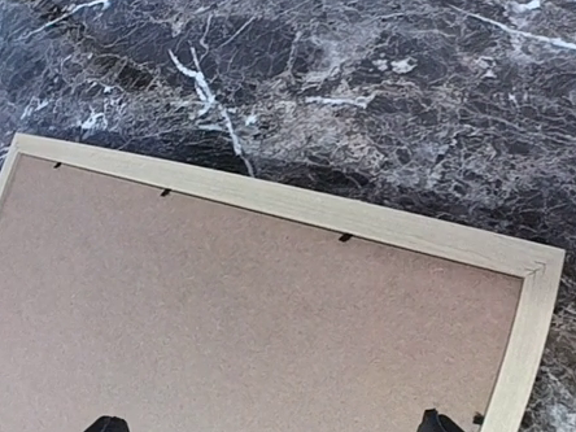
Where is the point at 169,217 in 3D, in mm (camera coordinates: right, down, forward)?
(-76, 1, 279)

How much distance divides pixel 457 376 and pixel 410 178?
0.379 ft

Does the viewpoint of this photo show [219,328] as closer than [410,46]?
Yes

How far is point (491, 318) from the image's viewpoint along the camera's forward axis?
0.660ft

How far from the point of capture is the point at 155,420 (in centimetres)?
24.6

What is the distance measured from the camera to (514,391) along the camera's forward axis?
0.184m

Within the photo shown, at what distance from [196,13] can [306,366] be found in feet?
0.971

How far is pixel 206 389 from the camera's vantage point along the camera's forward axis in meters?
0.241

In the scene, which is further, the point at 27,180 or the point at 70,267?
the point at 27,180

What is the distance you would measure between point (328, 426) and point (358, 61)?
22.6 cm

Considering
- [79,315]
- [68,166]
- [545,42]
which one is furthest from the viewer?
[68,166]

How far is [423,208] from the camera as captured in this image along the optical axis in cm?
24.8

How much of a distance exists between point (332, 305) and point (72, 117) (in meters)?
0.299

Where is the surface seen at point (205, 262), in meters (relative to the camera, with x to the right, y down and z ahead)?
(-0.049, 0.028, 0.262)

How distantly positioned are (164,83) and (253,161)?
0.379ft

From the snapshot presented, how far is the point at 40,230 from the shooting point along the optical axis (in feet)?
1.052

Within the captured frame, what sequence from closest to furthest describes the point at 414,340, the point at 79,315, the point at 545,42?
1. the point at 414,340
2. the point at 545,42
3. the point at 79,315

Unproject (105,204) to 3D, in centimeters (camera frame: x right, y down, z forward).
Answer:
(-13.1, -0.8, 30.2)

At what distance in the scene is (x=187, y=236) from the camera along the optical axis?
0.888 ft

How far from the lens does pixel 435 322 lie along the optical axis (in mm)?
211

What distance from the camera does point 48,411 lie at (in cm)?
27.5

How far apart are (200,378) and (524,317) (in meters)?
0.180
